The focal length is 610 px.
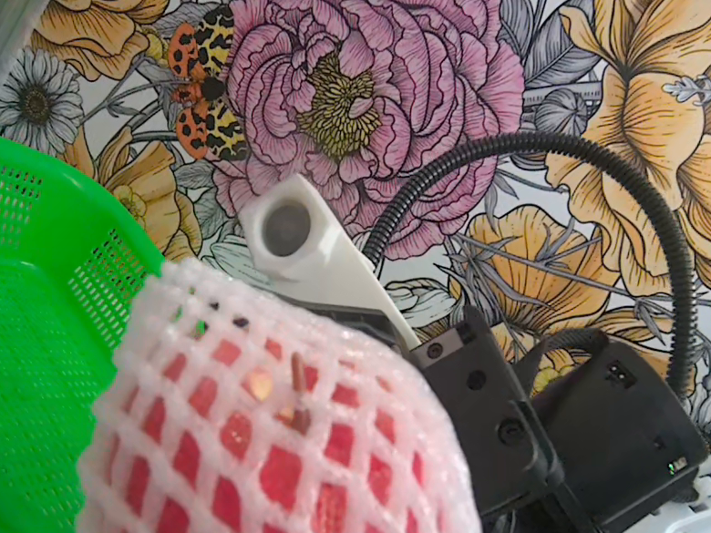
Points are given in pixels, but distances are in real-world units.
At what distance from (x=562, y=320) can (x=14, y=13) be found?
2.331ft

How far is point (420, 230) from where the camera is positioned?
68.6cm

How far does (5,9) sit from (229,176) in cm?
31.9

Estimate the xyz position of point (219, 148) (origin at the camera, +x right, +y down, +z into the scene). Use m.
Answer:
(-0.159, -0.124, 0.720)

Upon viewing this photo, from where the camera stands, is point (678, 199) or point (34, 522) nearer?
point (34, 522)

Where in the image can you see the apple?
(283,483)

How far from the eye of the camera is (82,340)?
1.795ft

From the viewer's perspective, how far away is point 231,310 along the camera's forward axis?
0.328 feet

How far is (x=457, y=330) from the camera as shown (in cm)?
21.9

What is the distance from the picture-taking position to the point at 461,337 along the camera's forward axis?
0.708 ft

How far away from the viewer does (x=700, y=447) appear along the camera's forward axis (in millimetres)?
249

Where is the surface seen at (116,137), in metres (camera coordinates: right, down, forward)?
(-0.289, -0.142, 0.744)

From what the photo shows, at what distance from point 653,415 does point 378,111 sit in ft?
1.613

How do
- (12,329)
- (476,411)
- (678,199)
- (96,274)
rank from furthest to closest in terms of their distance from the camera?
(678,199)
(96,274)
(12,329)
(476,411)

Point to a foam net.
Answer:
(150,340)

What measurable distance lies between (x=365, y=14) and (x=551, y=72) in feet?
0.653

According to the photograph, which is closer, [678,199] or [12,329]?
[12,329]

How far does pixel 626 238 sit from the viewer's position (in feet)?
2.137

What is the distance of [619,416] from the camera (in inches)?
9.96
